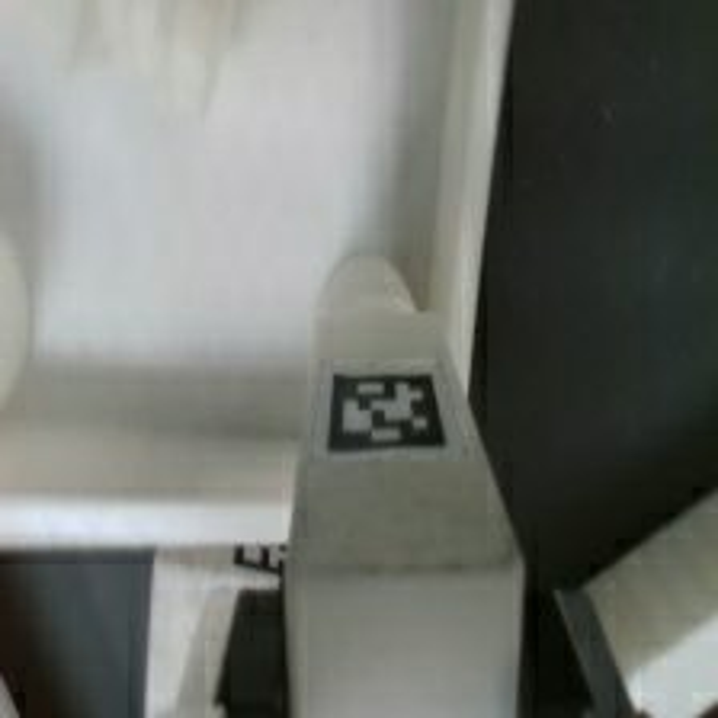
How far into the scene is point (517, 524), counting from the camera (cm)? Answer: 18.1 cm.
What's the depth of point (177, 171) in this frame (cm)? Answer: 14.5 cm.
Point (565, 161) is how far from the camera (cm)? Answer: 15.8 cm.
